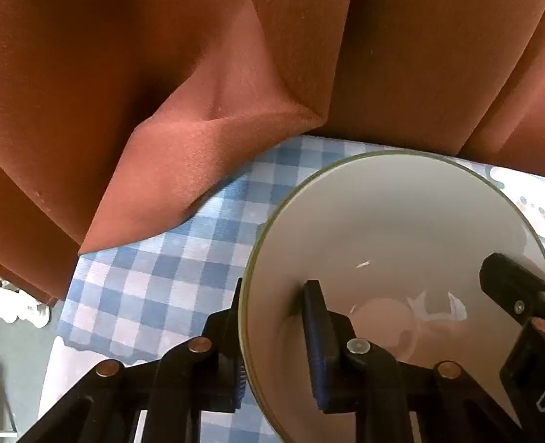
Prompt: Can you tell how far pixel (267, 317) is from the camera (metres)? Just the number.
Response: 0.093

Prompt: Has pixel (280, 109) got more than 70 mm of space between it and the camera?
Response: Yes

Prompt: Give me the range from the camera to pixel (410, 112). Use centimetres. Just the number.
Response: 16.7

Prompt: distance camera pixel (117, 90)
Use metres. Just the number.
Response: 0.198

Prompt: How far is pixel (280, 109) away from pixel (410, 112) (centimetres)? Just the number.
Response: 9.1

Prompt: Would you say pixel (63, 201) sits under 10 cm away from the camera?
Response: No

